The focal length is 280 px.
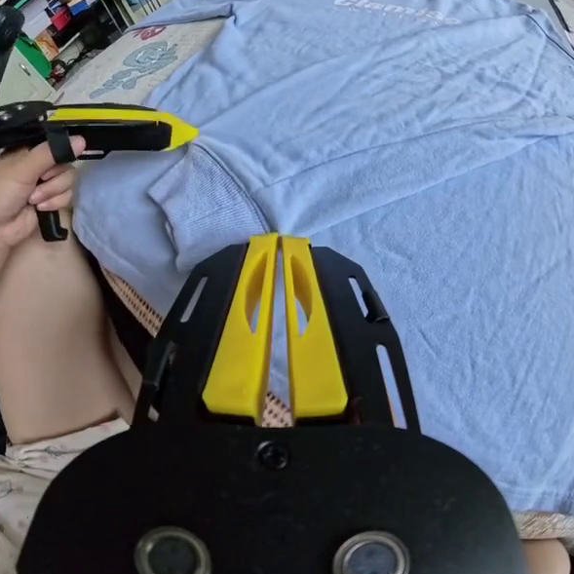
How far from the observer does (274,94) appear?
54.3 centimetres

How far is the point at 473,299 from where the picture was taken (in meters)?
0.38

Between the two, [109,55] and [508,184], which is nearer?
[508,184]

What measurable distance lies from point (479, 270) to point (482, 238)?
5.8 cm

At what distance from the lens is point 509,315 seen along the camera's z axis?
36.5 centimetres

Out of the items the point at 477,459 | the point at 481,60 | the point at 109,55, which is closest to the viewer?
the point at 477,459

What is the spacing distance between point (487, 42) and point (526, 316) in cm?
78.1

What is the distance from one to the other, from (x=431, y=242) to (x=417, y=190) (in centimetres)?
9.8

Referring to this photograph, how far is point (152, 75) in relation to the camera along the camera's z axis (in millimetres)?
728

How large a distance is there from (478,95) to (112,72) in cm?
137.2

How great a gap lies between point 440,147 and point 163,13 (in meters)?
1.55

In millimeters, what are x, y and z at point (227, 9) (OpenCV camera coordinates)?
(-248, -1147, 772)

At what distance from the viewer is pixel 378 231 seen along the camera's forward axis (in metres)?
0.43

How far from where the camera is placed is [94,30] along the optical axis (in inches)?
100.70

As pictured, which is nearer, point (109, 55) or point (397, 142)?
point (397, 142)

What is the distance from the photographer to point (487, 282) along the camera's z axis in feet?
1.25

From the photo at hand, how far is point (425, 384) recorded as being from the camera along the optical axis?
37.2cm

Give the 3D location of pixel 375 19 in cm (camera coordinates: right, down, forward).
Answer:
(28.1, -79.3, 56.7)

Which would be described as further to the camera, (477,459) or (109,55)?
(109,55)

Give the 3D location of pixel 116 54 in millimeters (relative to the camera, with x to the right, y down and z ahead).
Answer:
(-864, -1132, 908)

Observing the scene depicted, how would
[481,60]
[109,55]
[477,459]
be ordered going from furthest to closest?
[109,55] > [481,60] > [477,459]

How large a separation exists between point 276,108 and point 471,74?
1.628ft

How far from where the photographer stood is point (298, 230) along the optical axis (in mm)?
448
